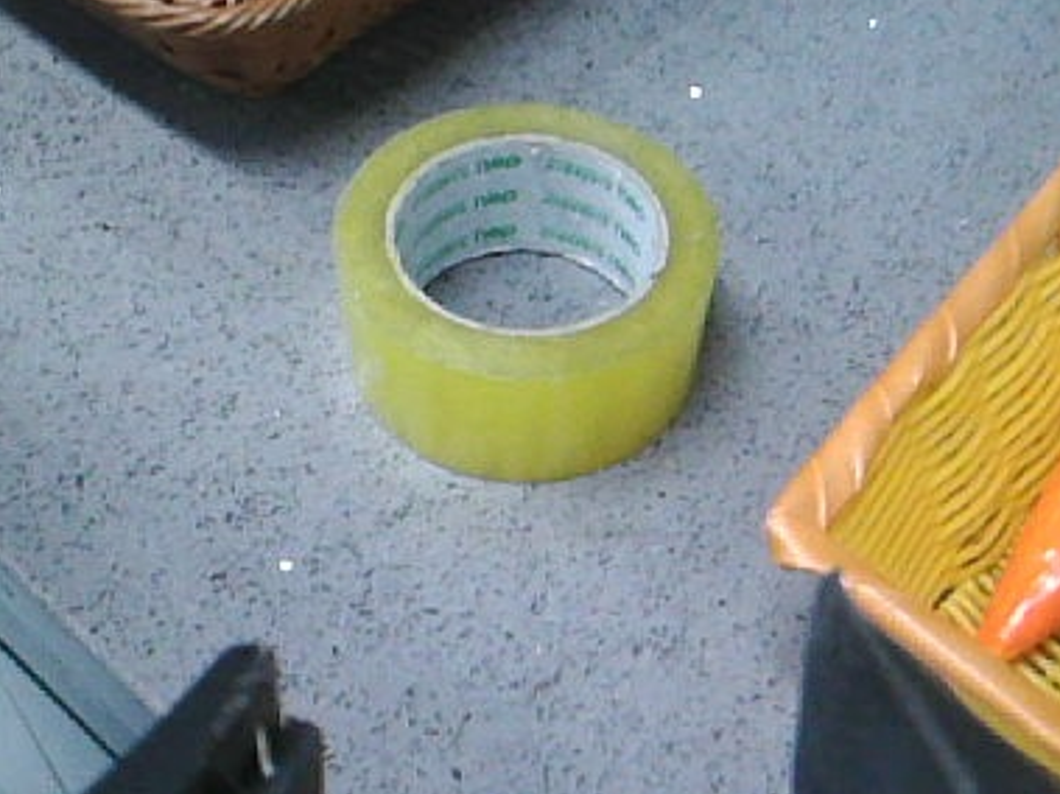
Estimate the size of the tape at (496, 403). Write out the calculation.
Actual span ≈ 10.2 cm
Edges: (342, 292), (708, 292)
Apparent span = 708 - 342 = 366 px
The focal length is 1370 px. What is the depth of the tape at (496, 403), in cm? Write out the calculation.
Distance from the camera = focal length × actual span / apparent span = 1370 × 10.2 / 366 = 38.2 cm
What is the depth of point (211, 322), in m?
0.43
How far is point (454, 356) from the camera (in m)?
0.36
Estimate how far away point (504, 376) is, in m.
0.36
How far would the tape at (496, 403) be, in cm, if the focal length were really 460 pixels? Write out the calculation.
Distance from the camera = focal length × actual span / apparent span = 460 × 10.2 / 366 = 12.8 cm
